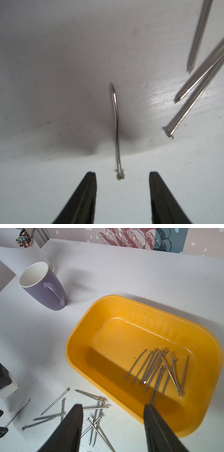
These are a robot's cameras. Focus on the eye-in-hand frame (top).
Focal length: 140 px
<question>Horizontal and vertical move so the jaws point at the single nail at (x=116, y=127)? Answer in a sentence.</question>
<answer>The sideways and vertical offset from the gripper's axis to the single nail at (x=116, y=127) is 0.6 cm left and 2.4 cm up.</answer>
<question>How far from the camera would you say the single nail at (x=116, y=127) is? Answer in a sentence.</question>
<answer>The single nail at (x=116, y=127) lies at roughly 10.2 cm from the camera.</answer>
